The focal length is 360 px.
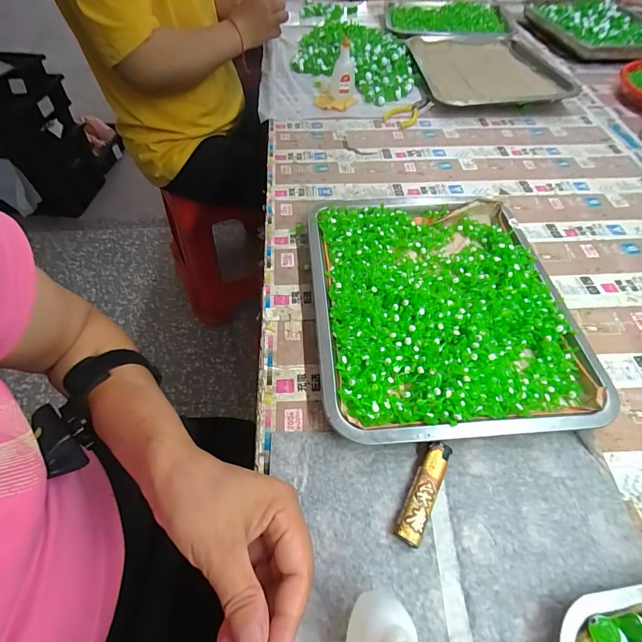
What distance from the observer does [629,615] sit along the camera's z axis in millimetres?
236

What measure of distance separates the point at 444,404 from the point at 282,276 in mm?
225

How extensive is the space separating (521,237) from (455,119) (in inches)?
13.17

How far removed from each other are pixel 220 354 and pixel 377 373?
884 mm

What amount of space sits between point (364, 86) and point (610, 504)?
2.515 ft

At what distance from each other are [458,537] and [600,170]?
58.6 cm

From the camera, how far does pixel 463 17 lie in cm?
90.6

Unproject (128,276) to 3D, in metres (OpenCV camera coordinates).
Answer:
(-0.713, -0.164, 1.346)

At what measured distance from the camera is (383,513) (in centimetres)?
28.0

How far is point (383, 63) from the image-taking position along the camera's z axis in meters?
0.769

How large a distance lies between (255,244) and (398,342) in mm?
1223

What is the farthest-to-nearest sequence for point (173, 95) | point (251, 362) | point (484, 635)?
point (251, 362) > point (173, 95) > point (484, 635)

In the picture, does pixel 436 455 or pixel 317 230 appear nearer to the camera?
pixel 436 455

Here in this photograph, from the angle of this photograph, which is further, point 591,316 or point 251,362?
point 251,362

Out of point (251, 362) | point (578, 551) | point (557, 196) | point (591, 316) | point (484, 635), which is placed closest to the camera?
point (484, 635)

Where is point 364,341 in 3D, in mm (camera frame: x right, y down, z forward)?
(42, 20, 350)

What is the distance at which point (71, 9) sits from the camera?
58.7 centimetres

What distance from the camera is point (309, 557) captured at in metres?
0.214

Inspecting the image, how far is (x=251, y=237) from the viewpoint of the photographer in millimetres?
1468

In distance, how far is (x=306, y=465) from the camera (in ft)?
0.982

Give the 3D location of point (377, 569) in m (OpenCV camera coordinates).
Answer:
(0.040, 0.177, 0.260)

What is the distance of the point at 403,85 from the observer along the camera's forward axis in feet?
2.366
